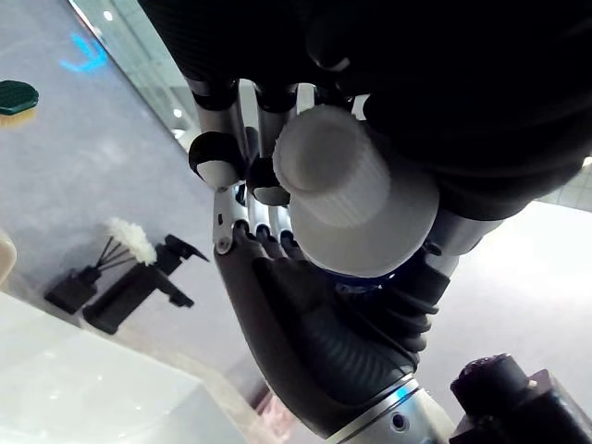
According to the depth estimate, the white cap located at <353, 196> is 3.1 inches from the camera.
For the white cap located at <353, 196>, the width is 2.1 inches.
